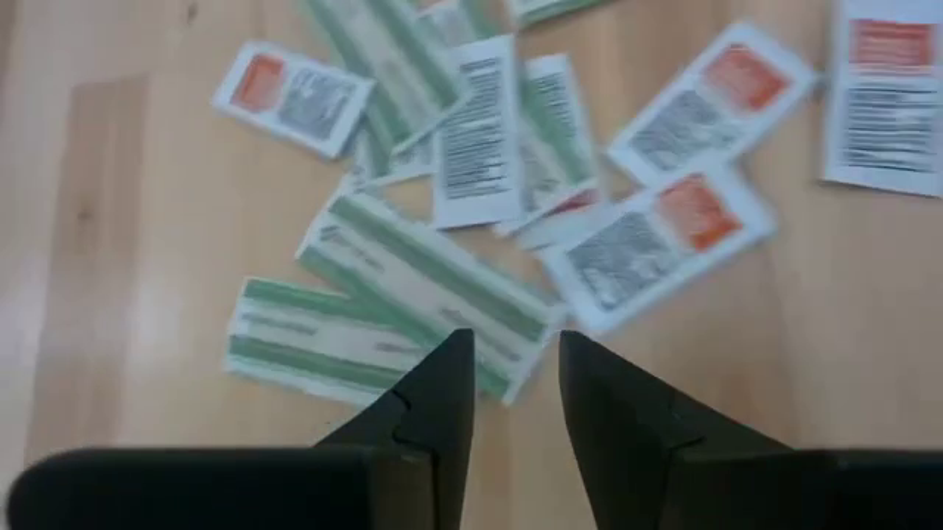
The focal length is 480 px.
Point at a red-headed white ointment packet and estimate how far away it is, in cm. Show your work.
Pixel: (747, 80)
Edges: (641, 182), (782, 47)
Apparent size = √((782 - 641)² + (182 - 47)²) = 195 px
True size ≈ 6.2 cm
Distance from the camera = focal length · true size / apparent size = 480 · 6.2 / 195 = 15.3 cm
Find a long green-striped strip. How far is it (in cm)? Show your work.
Pixel: (369, 225)
Edges: (335, 203), (541, 334)
Apparent size = √((541 - 335)² + (334 - 203)²) = 244 px
True size ≈ 8.4 cm
Distance from the camera = focal length · true size / apparent size = 480 · 8.4 / 244 = 16.5 cm
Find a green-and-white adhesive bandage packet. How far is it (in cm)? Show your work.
Pixel: (398, 265)
Edges: (318, 216), (539, 357)
Apparent size = √((539 - 318)² + (357 - 216)²) = 262 px
True size ≈ 9.0 cm
Distance from the camera = focal length · true size / apparent size = 480 · 9.0 / 262 = 16.5 cm
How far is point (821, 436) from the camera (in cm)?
12.9
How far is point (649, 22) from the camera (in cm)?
15.9
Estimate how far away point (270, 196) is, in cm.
17.4
